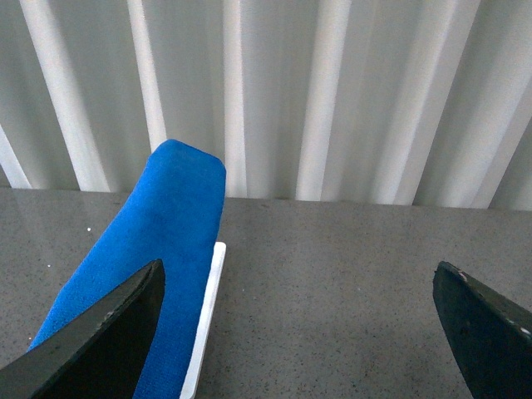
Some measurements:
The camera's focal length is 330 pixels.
Should a person facing the camera turn right to look at the blue towel seen at (158, 232)?
Answer: yes
Would the centre of the photo get closer to the blue towel seen at (158, 232) if the blue towel seen at (158, 232) were nudged slightly rightward?
Answer: yes
